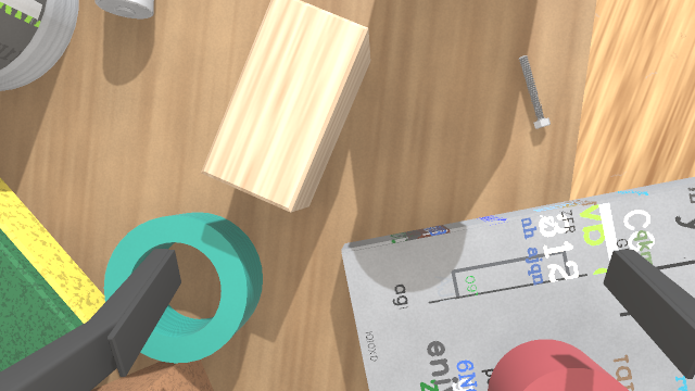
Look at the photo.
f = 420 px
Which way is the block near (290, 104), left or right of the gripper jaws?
left
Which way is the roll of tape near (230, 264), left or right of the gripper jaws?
left
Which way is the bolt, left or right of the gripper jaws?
right
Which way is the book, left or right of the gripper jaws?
right
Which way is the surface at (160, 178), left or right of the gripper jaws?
left
